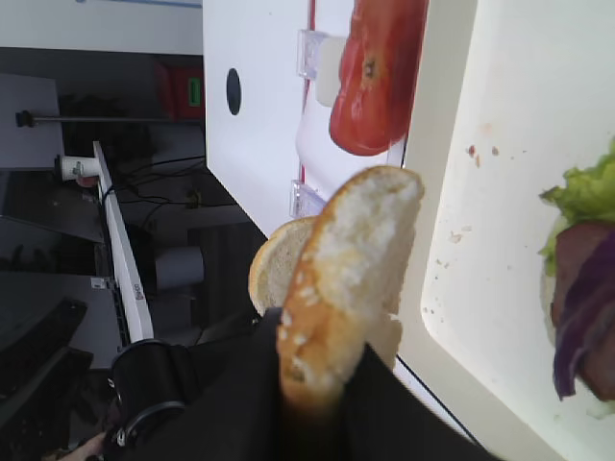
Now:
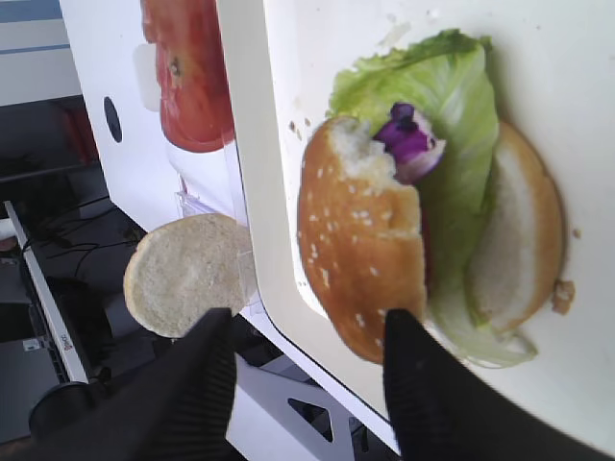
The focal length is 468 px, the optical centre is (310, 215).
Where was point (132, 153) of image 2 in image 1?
[246, 127]
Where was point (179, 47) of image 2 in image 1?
[378, 49]
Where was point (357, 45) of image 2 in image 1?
[600, 87]
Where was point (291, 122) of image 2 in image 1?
[472, 146]
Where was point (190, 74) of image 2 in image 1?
[379, 77]
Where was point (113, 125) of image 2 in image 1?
[233, 97]
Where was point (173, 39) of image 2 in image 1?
[375, 40]
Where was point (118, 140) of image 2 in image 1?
[234, 112]
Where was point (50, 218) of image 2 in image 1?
[125, 164]
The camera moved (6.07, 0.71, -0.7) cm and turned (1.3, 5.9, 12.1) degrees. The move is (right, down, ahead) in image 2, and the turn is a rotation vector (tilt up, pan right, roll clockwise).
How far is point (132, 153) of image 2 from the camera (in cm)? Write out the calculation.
In image 1: (246, 127)
Lens distortion: small
Without the rotation = (246, 127) rotated by (-1.3, -5.9, -12.1) degrees = (180, 157)
Disparity in x = 180 - 132 = 48 px
Pixels from centre = 180 - 310 = -130 px
Depth = (focal length * move right - pixels from centre * move ahead) / disparity = (468 * 6.07 - (-130) * (-0.7)) / 48 = (2840.76 - 91) / 48 = 2749.76 / 48 = 57.3 cm
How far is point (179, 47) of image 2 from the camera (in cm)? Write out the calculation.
In image 1: (378, 49)
Lens distortion: small
Without the rotation = (378, 49) rotated by (-1.3, -5.9, -12.1) degrees = (295, 56)
Disparity in x = 295 - 179 = 116 px
Pixels from centre = 295 - 310 = -15 px
Depth = (focal length * move right - pixels from centre * move ahead) / disparity = (468 * 6.07 - (-15) * (-0.7)) / 116 = (2840.76 - 10.5) / 116 = 2830.26 / 116 = 24.4 cm
